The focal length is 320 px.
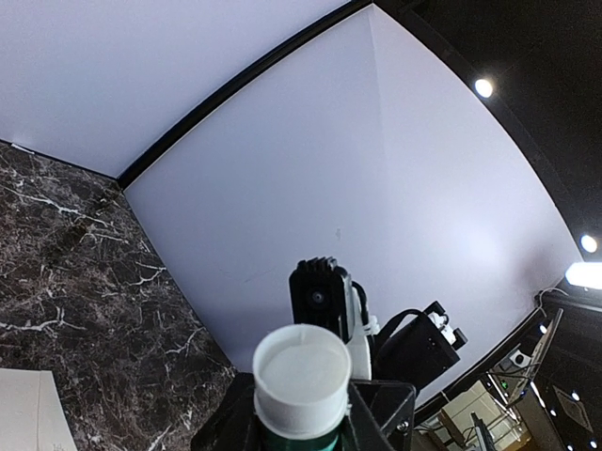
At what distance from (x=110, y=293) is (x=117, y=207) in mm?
295

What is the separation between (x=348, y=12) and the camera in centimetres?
81.7

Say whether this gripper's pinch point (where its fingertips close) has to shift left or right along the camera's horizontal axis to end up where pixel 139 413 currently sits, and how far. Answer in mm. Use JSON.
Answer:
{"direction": "left", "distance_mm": 223}

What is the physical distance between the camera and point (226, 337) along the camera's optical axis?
31.46 inches

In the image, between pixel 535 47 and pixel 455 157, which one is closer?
pixel 455 157

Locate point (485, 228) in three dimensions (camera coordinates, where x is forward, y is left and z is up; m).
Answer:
(0.721, -0.489, -0.005)

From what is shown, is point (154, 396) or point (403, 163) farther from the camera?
point (403, 163)

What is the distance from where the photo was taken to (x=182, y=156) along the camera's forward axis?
2.853ft

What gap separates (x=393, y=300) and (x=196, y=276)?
0.511m

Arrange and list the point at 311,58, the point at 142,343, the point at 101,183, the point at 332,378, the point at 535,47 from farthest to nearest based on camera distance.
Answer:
the point at 535,47 > the point at 311,58 > the point at 101,183 > the point at 142,343 > the point at 332,378

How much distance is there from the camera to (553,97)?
1748 millimetres

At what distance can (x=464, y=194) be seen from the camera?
2.420ft

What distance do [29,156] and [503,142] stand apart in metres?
1.127

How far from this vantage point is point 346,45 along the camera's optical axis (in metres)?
0.822

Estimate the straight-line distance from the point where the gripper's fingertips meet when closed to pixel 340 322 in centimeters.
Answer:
9.9

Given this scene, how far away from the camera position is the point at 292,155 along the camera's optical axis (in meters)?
0.818

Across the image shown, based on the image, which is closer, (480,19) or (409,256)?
(409,256)

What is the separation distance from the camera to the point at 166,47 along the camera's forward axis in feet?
1.919

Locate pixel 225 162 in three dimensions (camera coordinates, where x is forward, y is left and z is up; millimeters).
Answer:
(846, 183, 174)

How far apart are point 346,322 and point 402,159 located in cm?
67.3

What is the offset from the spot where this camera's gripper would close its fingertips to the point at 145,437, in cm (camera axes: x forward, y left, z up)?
(25.7, 20.7, -23.8)

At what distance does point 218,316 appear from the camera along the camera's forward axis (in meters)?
0.808

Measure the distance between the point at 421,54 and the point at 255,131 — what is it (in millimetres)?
526

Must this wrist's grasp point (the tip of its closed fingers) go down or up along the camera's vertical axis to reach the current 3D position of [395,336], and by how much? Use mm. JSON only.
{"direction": "down", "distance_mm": 40}

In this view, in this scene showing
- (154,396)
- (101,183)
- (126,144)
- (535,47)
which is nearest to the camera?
(154,396)

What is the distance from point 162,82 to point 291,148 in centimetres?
36.7

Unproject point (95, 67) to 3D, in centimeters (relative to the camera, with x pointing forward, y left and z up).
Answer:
(49.8, 38.7, 31.3)
